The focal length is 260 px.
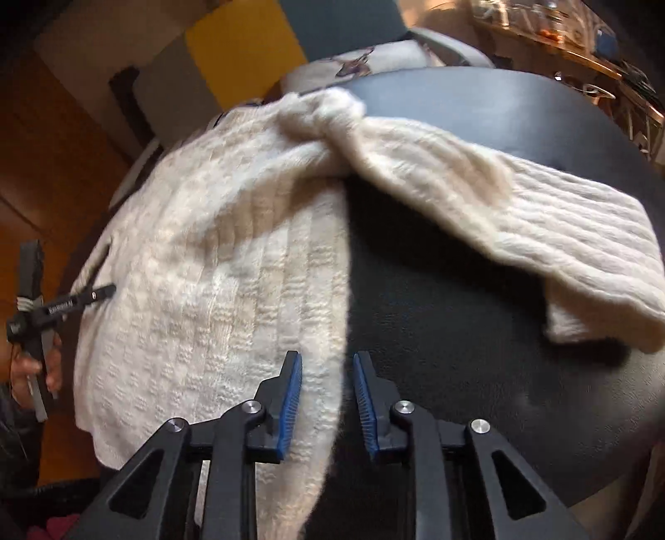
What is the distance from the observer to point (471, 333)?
0.122 metres

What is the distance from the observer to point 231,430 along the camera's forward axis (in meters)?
0.067

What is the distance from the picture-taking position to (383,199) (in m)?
0.179

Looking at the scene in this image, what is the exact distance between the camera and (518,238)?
0.408ft

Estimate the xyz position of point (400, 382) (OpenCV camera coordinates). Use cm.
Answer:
(3.8, 4.8, 12.4)

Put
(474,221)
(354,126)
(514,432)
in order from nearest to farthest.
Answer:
(514,432)
(474,221)
(354,126)

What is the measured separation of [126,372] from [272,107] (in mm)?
398

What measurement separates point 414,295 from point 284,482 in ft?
0.428

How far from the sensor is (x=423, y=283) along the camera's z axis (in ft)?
0.468

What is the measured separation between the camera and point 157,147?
0.817 m

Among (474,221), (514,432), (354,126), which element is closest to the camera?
(514,432)

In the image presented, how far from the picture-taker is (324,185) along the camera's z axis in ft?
0.632

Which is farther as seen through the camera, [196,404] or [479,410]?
[196,404]

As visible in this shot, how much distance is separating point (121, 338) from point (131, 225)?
0.226m

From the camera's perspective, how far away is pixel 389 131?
168mm

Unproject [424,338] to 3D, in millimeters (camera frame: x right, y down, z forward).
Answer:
(52, 26, 130)

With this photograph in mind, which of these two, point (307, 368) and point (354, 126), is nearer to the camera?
point (307, 368)

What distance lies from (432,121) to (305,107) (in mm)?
143

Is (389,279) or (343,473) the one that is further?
(389,279)

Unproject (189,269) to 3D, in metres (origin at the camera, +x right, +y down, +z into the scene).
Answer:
(-0.123, -0.019, 0.205)

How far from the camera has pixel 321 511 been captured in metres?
0.102

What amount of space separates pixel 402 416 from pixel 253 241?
16.3 cm
